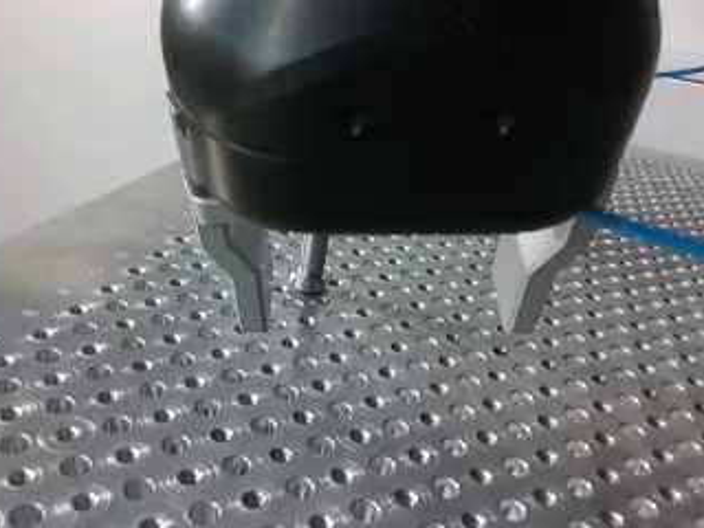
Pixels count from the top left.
Which is farther from the spot the photo was taken from, pixel (x=225, y=359) or the thin upright post at (x=309, y=265)?
the thin upright post at (x=309, y=265)
What's the range from the camera to pixel (x=273, y=267)? Use cm. No need to be exact.
about 32cm
Determine whether pixel (x=150, y=251) or pixel (x=214, y=410) is closer to the camera.
pixel (x=214, y=410)
What's the camera's distance to pixel (x=452, y=258)? Use cm. No need to be exact.
about 36cm
Pixel (x=188, y=454) further away than pixel (x=3, y=84)? Write 1 for yes and 0 for no.
0
